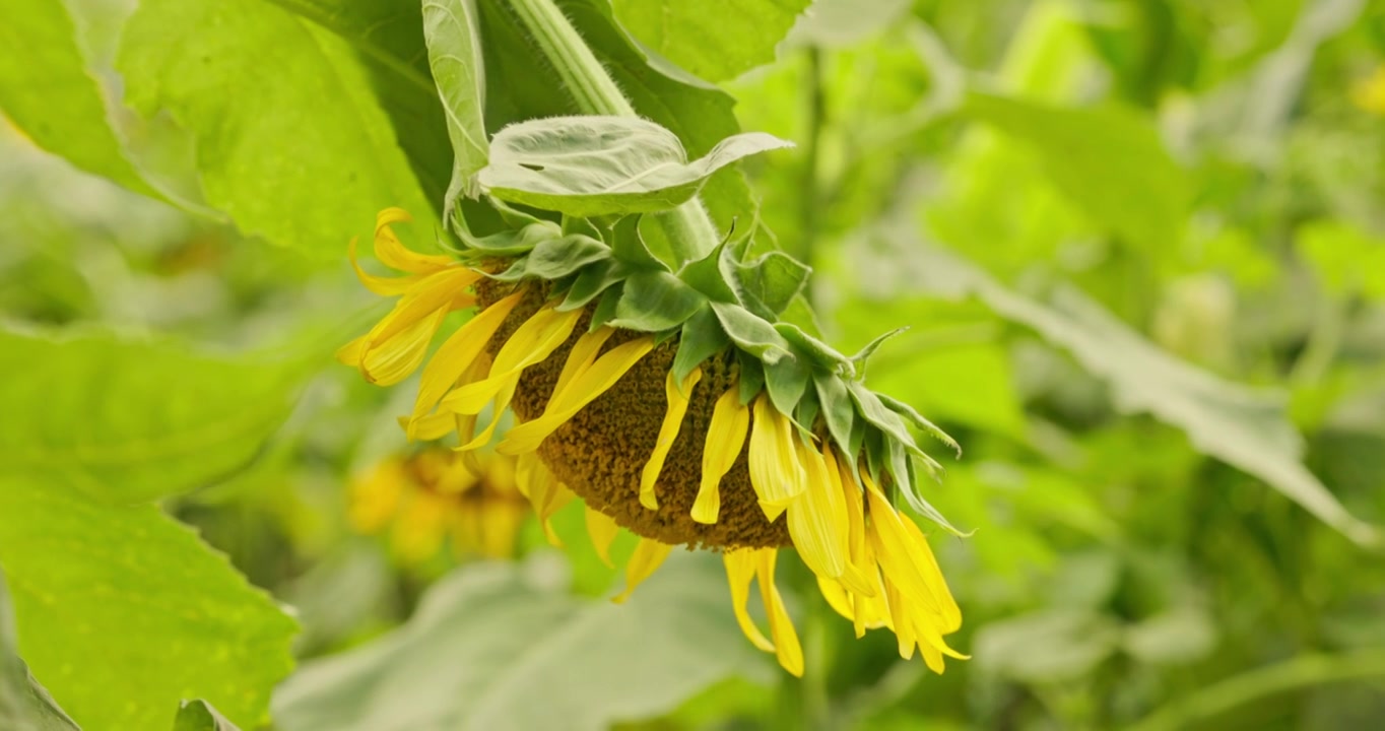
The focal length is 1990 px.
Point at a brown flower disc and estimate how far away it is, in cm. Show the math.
Location: (632, 441)
Edges: (476, 293), (779, 545)
Apparent span = sqrt((779 - 476)^2 + (545 - 293)^2) = 394 px
Actual span: about 11.2 cm
Distance = focal length * actual span / apparent span = 1990 * 11.2 / 394 = 56.6 cm
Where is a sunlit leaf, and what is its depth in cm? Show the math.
Location: (603, 163)
Edges: (480, 172), (788, 144)
Apparent span = sqrt((788 - 480)^2 + (172 - 144)^2) = 309 px
Actual span: about 7.9 cm
Distance = focal length * actual span / apparent span = 1990 * 7.9 / 309 = 50.9 cm
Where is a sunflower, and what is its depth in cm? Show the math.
Location: (666, 415)
Edges: (379, 244), (960, 615)
Apparent span = sqrt((960 - 379)^2 + (615 - 244)^2) = 689 px
Actual span: about 19.4 cm
Distance = focal length * actual span / apparent span = 1990 * 19.4 / 689 = 56.0 cm
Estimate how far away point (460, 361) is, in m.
0.57
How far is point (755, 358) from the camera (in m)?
0.55
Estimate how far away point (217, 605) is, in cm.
63.9
